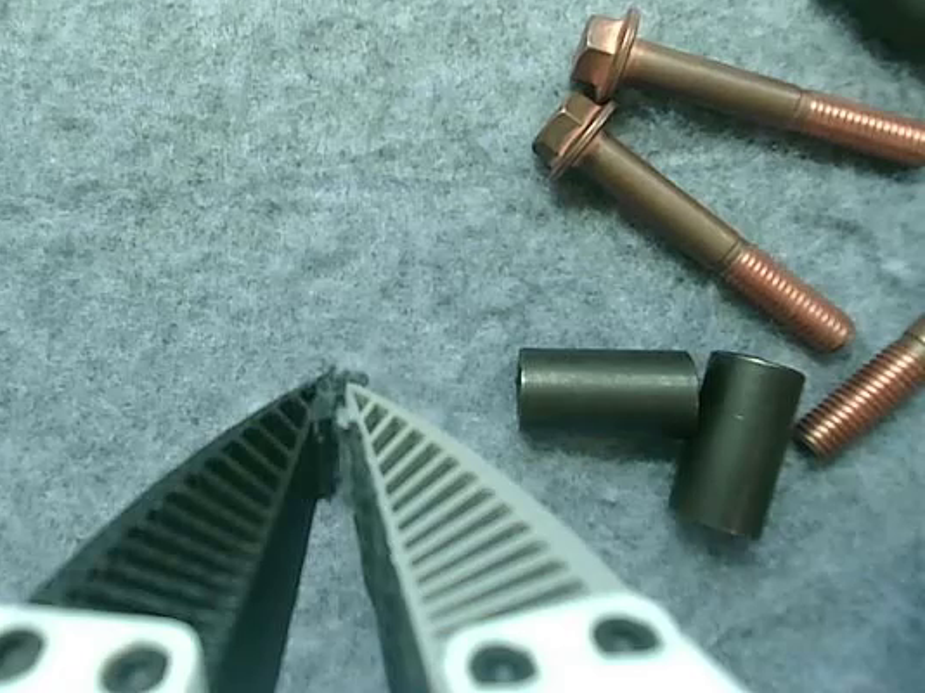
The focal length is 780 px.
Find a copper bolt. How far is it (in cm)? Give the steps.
Location: (572, 139)
Endpoints: (554, 116), (809, 345)
Span in the image = sqrt((809 - 554)^2 + (345 - 116)^2) = 343 px
True span: about 7.1 cm
Depth = focal length * true span / span in the image = 780 * 7.1 / 343 = 16.1 cm
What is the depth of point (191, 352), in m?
0.18
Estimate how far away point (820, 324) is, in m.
0.16
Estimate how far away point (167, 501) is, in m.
0.10
